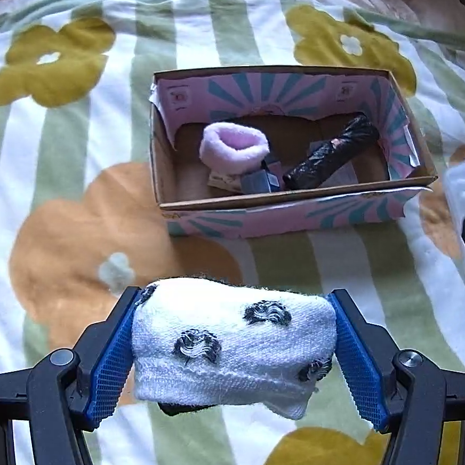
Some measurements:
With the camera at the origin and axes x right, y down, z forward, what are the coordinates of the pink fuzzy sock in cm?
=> (-0.8, -6.7, 35.5)
